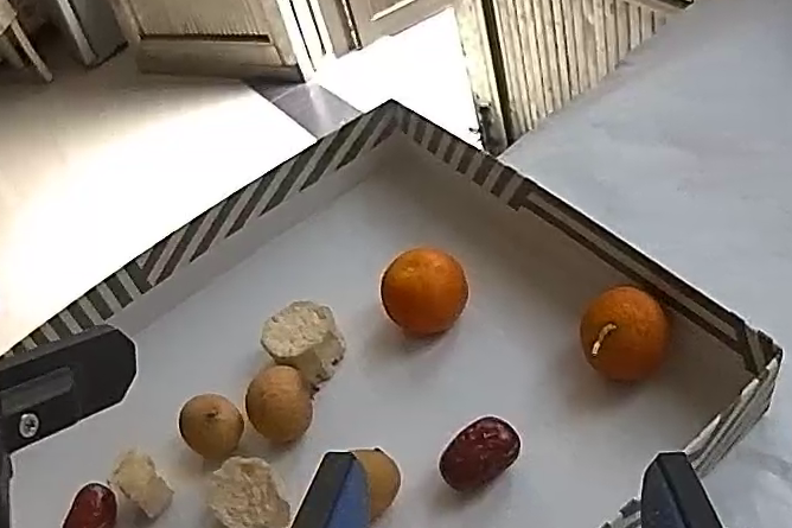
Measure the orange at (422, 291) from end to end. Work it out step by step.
True span ≈ 3.4 cm
Edges: (393, 321), (455, 259)
Span in pixels = √((455 - 393)² + (321 - 259)²) = 88 px
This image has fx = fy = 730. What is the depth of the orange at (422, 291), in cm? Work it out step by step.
Distance = focal length · true span / span in pixels = 730 · 3.4 / 88 = 28.2 cm
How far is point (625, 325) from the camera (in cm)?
24.3
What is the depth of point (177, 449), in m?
0.271
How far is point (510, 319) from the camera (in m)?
0.289
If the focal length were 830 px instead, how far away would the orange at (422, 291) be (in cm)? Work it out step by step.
Distance = focal length · true span / span in pixels = 830 · 3.4 / 88 = 32.1 cm
